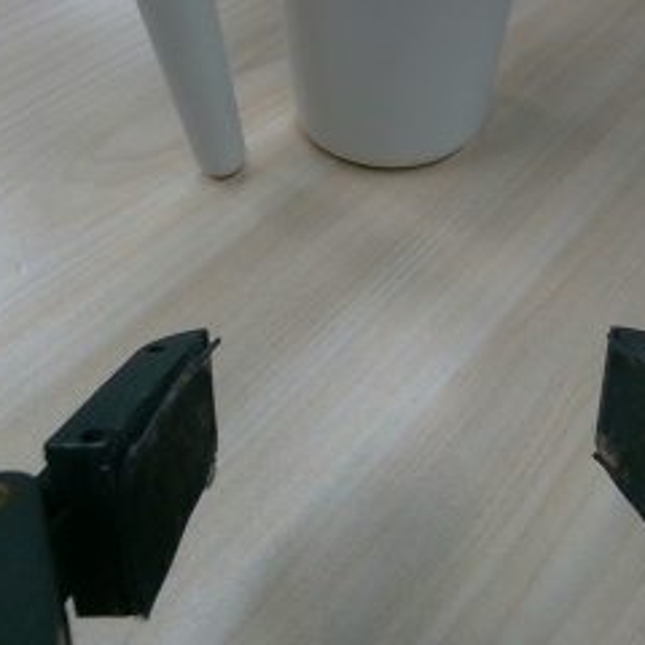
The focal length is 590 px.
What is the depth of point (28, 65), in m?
0.245
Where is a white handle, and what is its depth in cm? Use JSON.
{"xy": [197, 95], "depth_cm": 17.2}
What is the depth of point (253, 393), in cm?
15.4
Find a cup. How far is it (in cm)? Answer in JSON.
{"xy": [399, 81], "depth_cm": 17.4}
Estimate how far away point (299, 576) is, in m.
0.128
